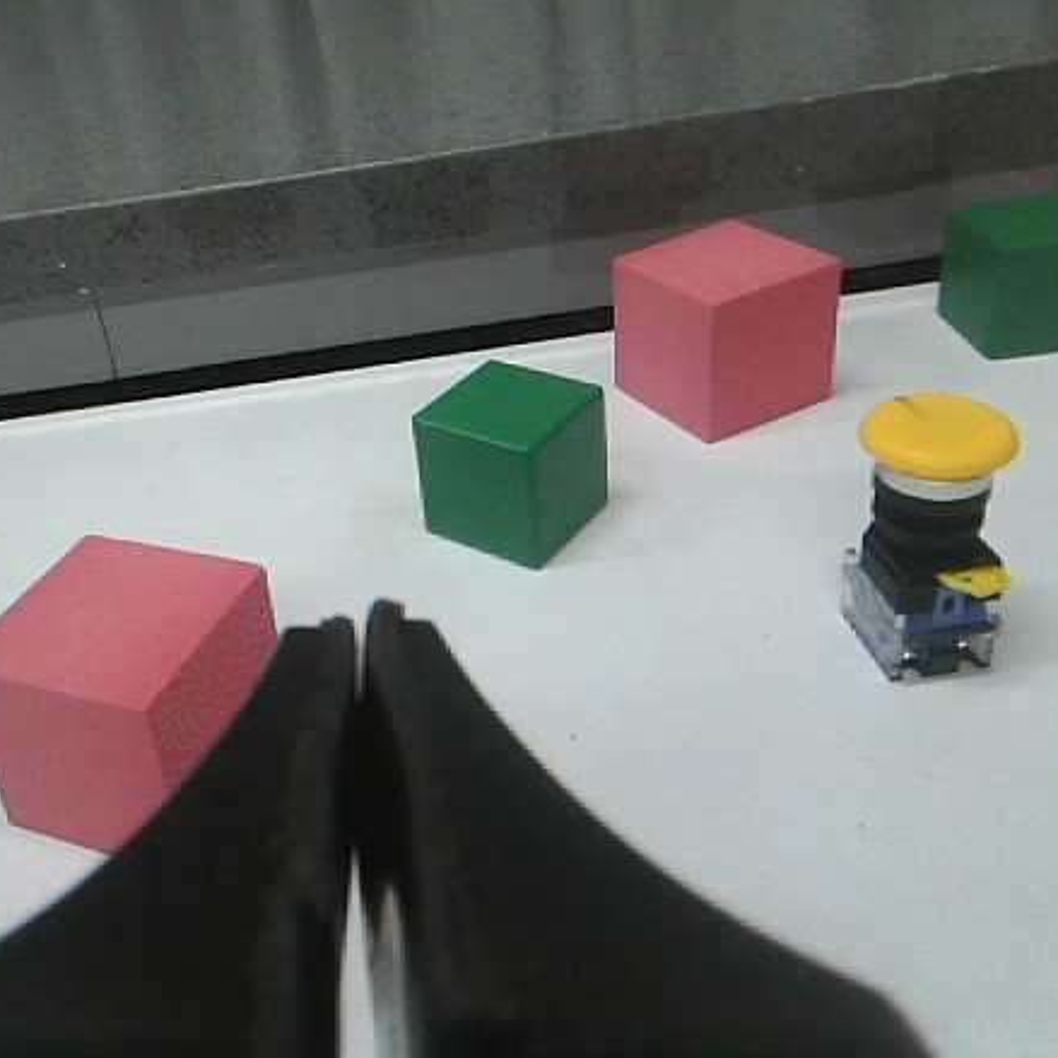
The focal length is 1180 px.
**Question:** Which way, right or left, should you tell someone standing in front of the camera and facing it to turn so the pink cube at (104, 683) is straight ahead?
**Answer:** Right.

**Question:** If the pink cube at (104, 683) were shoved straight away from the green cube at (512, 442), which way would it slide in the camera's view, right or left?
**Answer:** Left.

